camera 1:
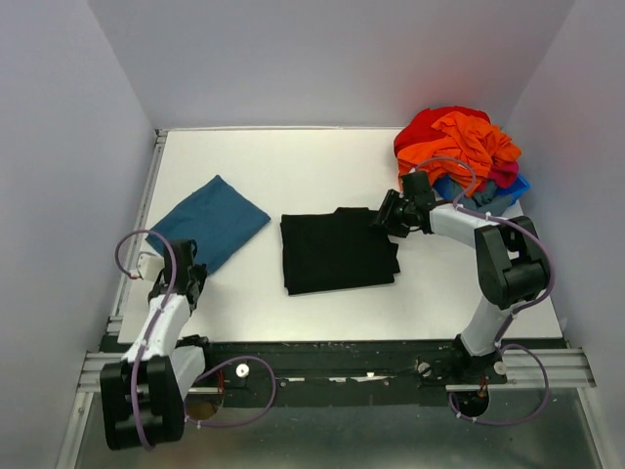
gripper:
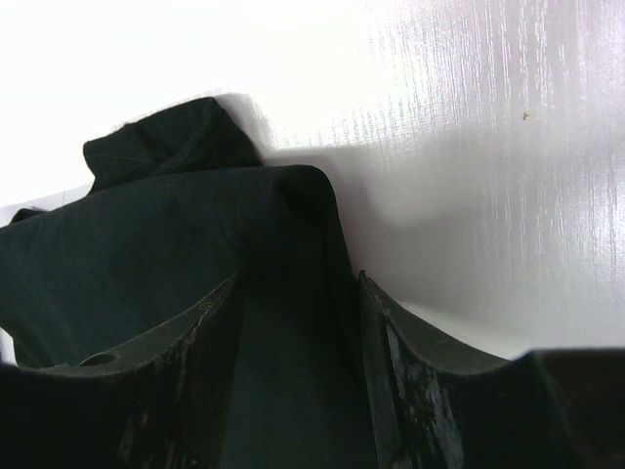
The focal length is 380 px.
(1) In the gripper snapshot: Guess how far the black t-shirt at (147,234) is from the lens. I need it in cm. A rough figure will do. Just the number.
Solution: 17
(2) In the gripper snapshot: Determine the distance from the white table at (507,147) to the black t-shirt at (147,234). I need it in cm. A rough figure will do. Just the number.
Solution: 14
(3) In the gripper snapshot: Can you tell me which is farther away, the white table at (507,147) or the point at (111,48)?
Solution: point at (111,48)
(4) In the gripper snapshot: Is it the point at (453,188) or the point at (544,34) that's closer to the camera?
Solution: point at (544,34)
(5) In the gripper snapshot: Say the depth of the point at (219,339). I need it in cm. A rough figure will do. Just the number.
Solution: 11
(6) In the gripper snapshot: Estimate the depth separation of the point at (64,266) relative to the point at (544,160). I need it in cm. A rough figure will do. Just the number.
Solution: 9
